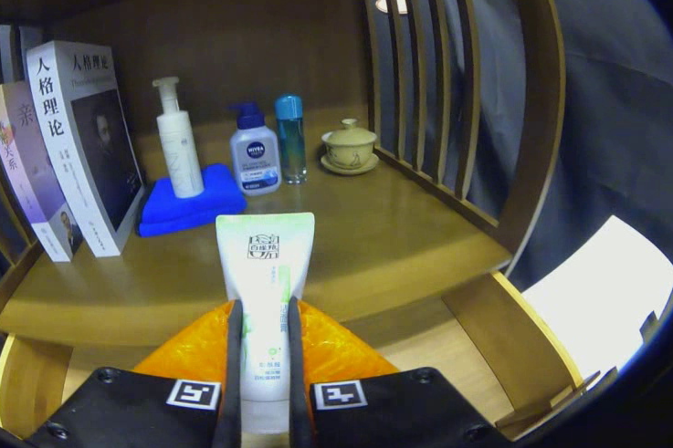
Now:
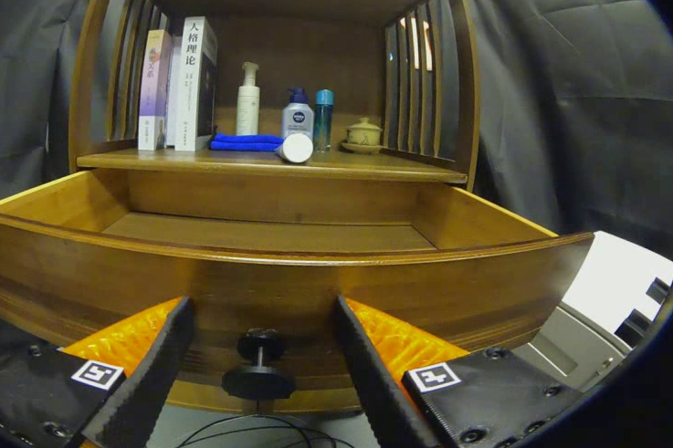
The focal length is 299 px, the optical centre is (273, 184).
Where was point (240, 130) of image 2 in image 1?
[177, 184]
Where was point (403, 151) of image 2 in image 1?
[409, 167]
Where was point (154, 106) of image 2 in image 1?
[41, 208]
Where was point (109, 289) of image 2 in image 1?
out of view
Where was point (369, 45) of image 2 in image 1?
[340, 4]
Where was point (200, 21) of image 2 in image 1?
[49, 52]
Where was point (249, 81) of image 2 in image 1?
[170, 106]
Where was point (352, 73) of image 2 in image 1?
[321, 49]
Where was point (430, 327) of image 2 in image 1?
out of view
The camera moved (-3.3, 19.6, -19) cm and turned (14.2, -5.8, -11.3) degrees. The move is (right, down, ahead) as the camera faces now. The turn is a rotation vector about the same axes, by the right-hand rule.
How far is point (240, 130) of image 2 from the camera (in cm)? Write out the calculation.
In image 1: (177, 184)
Lens distortion: too large to triangulate
Depth ≈ 58.1 cm
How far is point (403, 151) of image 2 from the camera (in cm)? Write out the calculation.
In image 1: (409, 167)
Lens distortion: too large to triangulate
Depth ≈ 56.6 cm
